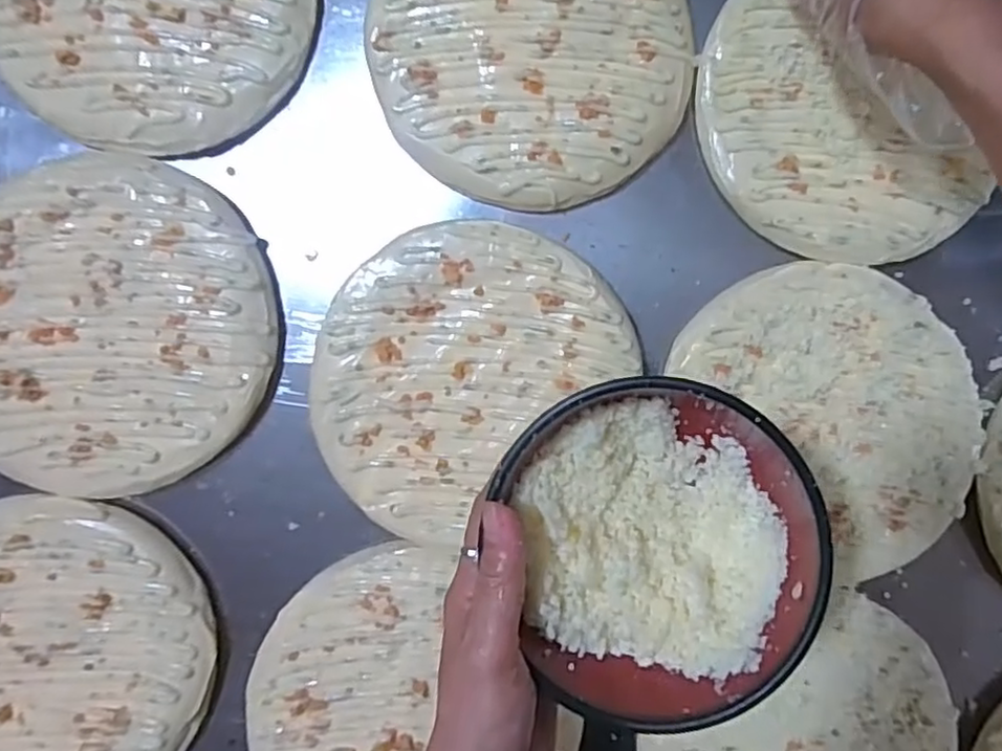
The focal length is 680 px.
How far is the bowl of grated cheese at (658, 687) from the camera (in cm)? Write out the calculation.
Edges: (658, 377), (658, 734)
Real span ≈ 16.1 cm
Apparent span = 734 − 377 = 357 px
Distance from the camera = focal length × real span / apparent span = 680 × 16.1 / 357 = 30.7 cm
